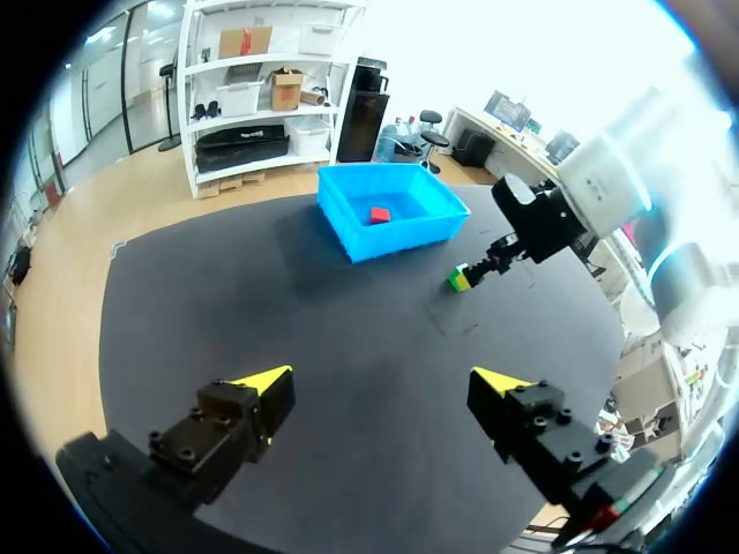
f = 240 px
Operator: Can you tell how far pixel (x=461, y=150) is from the camera, in centimetres? A rough figure will do.
Robot: ~251 cm.
Operator: Depth order question: does pixel (x=505, y=152) come after pixel (x=397, y=293) going away from the camera?
Robot: Yes.
Operator: Could you estimate how far pixel (x=460, y=208) is from the camera, in centimetres? A rough figure will do.
Robot: ~41 cm.
Operator: Pixel (x=261, y=419) is how far from pixel (x=461, y=150), in centimetres? A rough figure will do.
Robot: ~311 cm.
Operator: What's the distance from my viewpoint to pixel (x=261, y=419), in centimetres? A rough figure will do.
Robot: ~8 cm.
Operator: If I drew a straight line from pixel (x=397, y=293) to pixel (x=460, y=208), how long would it be, in centimetres? A rough figure will do.
Robot: ~21 cm.
Operator: Pixel (x=308, y=140) — depth, in centimetres? A rough figure will do.
Robot: ~151 cm.
